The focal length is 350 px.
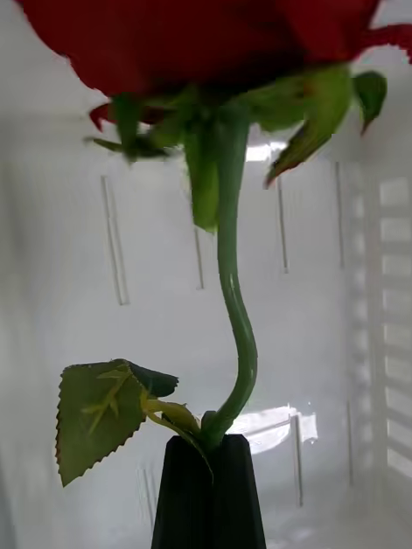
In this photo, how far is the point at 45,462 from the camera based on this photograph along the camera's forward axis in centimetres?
19.9

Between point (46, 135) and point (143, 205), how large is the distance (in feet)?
0.207

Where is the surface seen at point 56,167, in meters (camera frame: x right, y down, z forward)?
(-0.082, -0.059, 0.186)

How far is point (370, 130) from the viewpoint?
234 millimetres

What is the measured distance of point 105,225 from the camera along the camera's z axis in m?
0.197

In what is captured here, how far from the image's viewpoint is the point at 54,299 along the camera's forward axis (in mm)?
192

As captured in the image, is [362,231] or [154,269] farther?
[362,231]

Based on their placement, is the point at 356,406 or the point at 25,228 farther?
the point at 356,406

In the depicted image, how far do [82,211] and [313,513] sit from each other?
0.914 ft

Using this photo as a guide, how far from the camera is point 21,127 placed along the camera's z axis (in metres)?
0.180

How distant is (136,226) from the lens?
8.00 inches

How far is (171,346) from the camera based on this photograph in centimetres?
21.7

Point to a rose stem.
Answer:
(242, 326)

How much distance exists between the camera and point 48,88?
0.183 metres

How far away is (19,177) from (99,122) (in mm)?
52

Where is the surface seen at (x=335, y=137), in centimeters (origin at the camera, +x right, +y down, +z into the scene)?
(8.9, -9.5, 23.8)

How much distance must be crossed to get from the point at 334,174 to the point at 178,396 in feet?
0.611

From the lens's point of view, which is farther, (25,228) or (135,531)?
(135,531)
